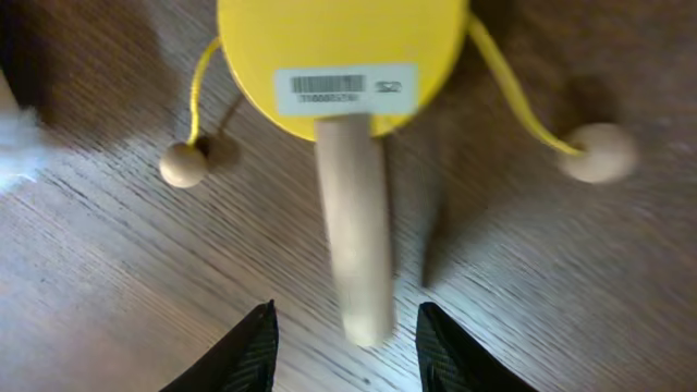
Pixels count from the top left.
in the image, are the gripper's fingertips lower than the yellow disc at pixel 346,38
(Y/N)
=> Y.
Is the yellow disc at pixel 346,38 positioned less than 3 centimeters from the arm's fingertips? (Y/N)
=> N.
